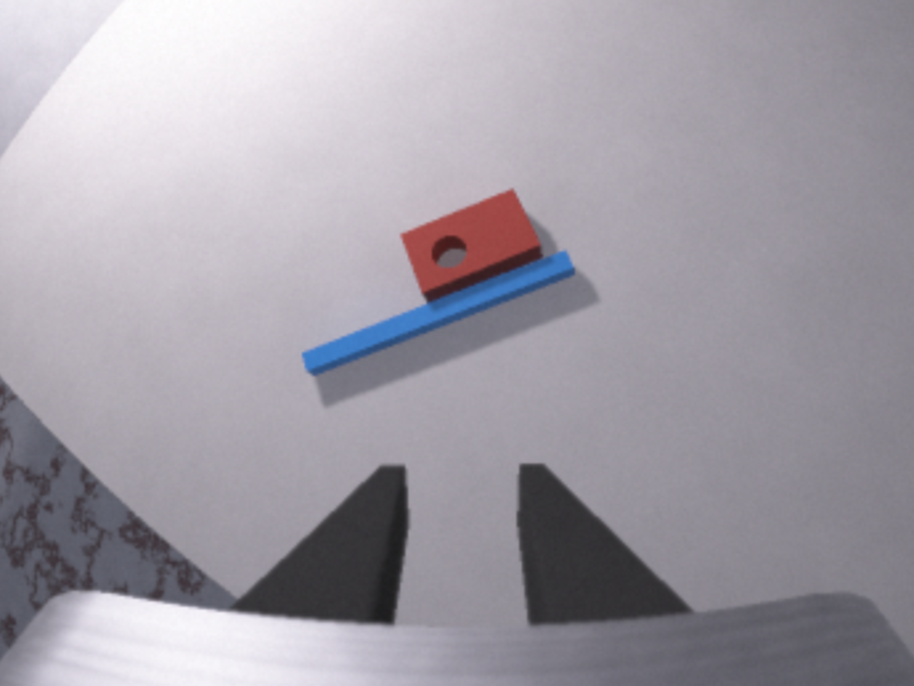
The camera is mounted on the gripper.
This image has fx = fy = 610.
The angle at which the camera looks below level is 69 deg.
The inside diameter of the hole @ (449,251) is 2.5 centimetres.
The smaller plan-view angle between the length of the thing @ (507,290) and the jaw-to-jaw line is 19 deg.
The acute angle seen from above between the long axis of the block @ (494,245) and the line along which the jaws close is 20 deg.
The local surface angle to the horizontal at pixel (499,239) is 0 deg.
